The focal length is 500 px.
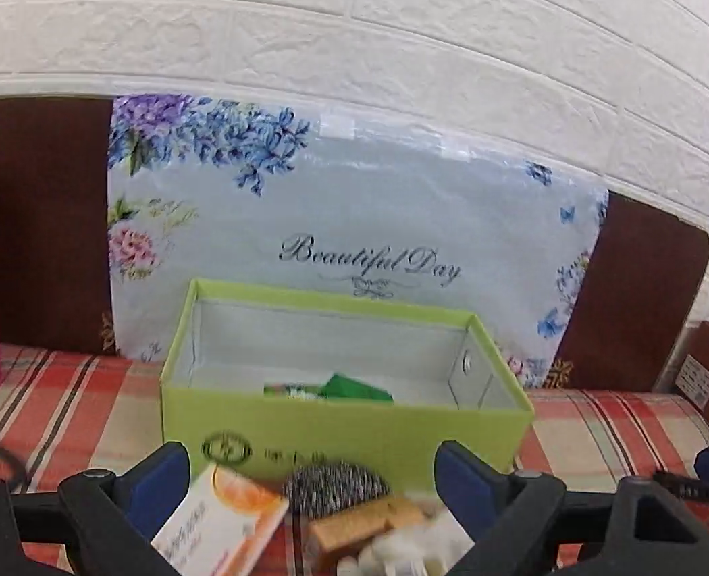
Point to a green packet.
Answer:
(352, 389)

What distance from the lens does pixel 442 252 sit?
472mm

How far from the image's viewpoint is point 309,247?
450 mm

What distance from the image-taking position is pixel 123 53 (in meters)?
0.37

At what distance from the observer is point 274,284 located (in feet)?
1.51

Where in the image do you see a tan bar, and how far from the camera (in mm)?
(366, 522), 314 mm

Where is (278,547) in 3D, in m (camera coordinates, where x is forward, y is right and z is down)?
(0.311, -0.050, 0.179)

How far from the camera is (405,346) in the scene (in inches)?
19.70

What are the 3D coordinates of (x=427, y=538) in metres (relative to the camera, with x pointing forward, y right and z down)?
(0.252, 0.043, 0.138)

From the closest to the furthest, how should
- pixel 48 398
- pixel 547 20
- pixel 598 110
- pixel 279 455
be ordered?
pixel 279 455
pixel 48 398
pixel 547 20
pixel 598 110

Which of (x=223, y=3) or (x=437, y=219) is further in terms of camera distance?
(x=437, y=219)

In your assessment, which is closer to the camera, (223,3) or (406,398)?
(223,3)

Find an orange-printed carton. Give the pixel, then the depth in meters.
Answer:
[227, 522], 0.298 meters

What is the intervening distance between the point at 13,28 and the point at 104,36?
0.10 metres

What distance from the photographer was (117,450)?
350 millimetres

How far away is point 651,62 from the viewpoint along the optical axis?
44.0cm

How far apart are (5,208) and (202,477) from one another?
31.2cm

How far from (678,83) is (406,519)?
54.0 centimetres

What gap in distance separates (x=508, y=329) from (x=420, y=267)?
0.13 metres

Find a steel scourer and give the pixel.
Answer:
(335,485)

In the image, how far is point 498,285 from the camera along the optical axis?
0.50 meters

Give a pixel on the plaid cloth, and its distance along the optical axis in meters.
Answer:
[62,397], 0.385 meters
